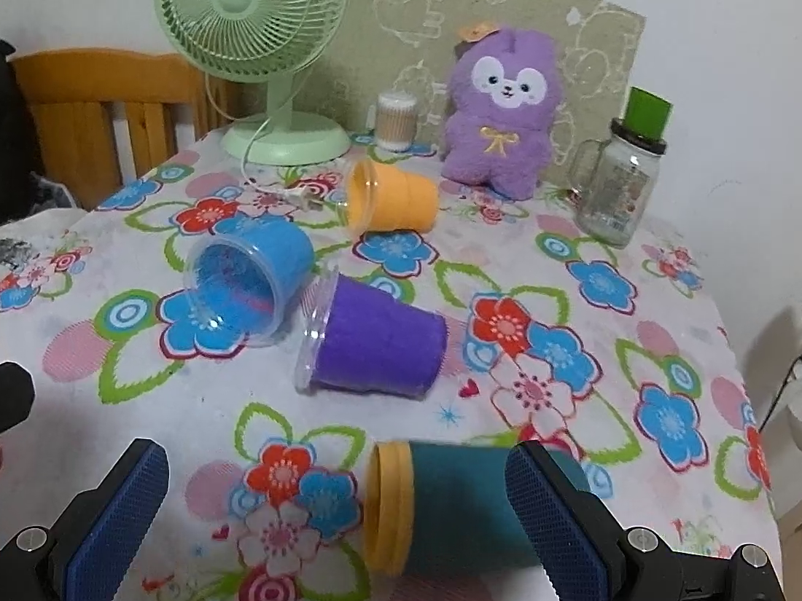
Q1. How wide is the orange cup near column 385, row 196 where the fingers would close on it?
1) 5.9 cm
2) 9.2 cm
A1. 1

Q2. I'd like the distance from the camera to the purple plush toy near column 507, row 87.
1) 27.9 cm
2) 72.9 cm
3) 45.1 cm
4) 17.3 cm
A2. 3

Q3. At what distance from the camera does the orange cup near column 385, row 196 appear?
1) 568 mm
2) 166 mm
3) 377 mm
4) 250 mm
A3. 3

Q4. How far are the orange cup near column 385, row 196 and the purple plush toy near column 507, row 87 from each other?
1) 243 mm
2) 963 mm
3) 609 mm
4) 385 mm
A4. 1

